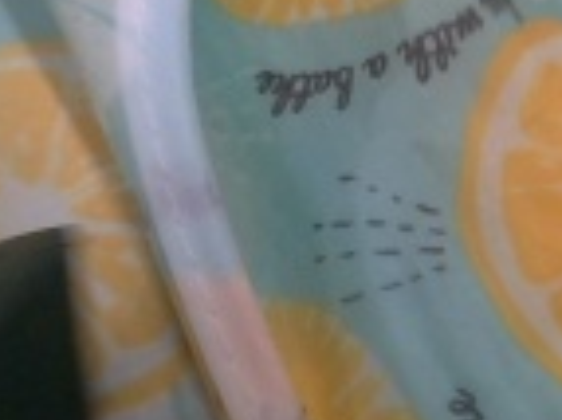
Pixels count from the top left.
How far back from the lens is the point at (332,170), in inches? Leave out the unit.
4.2

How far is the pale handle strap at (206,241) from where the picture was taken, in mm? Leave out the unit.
105

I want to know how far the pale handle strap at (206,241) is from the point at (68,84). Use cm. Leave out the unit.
3.1

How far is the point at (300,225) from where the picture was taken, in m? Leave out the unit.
0.105

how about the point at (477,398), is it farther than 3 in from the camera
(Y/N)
Y

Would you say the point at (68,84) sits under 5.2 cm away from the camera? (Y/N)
N

